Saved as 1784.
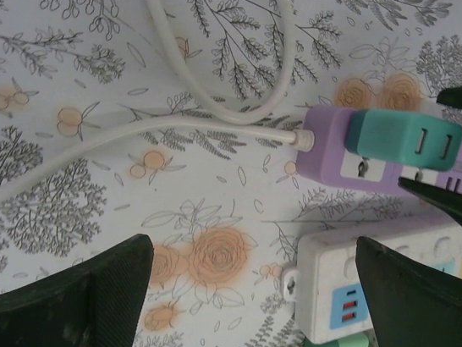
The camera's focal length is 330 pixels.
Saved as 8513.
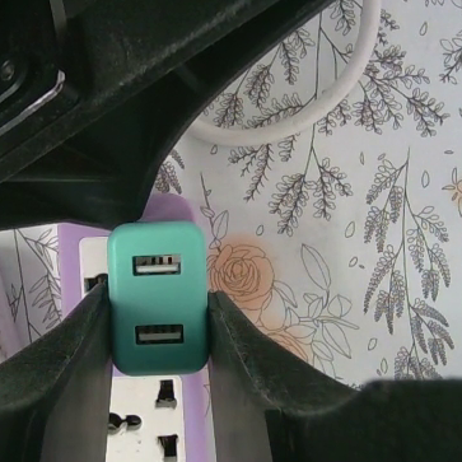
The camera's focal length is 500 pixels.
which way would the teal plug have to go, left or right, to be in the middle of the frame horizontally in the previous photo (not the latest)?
left
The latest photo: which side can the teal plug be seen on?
left
